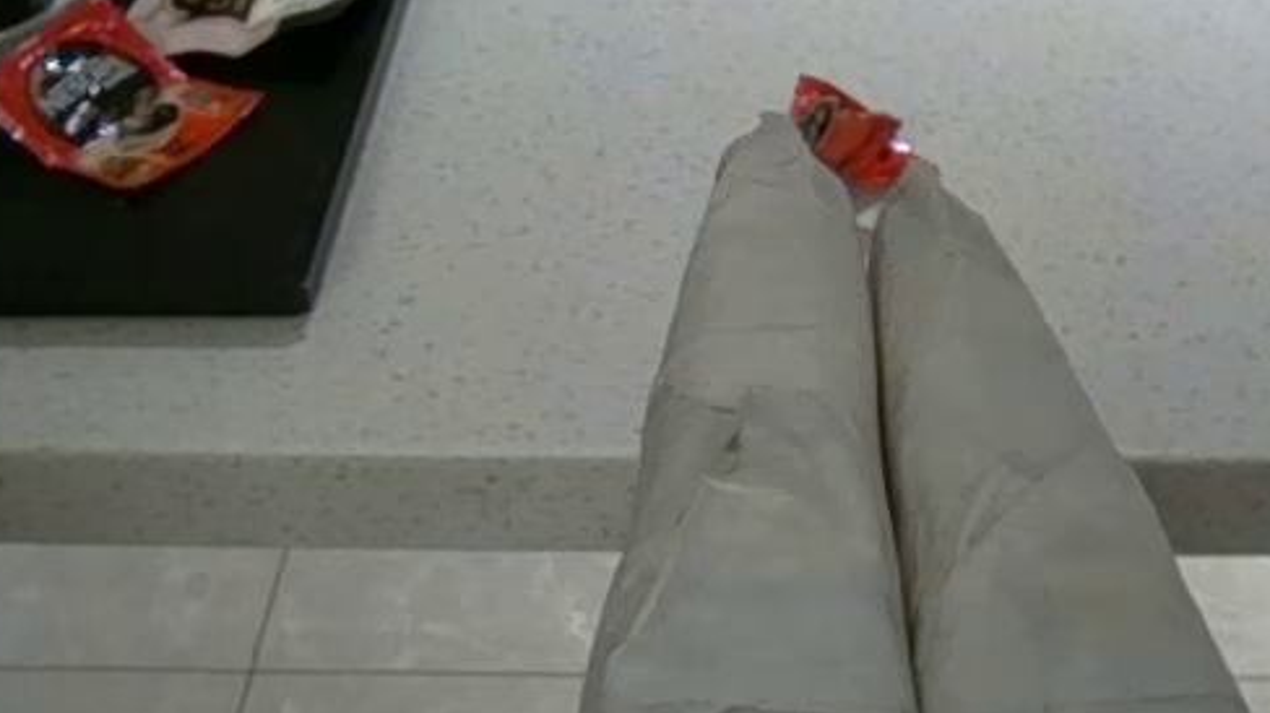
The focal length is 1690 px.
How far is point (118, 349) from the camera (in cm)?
48.5
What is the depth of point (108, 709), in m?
1.43
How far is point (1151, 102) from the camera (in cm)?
58.4
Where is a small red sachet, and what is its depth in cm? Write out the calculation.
Pixel: (79, 92)
Endpoints: (18, 45), (199, 158)
Size in the image = √((199 − 18)² + (158 − 45)²) = 213 px
Actual size ≈ 7.5 cm
Depth = focal length × actual size / size in the image = 1690 × 7.5 / 213 = 59.5 cm
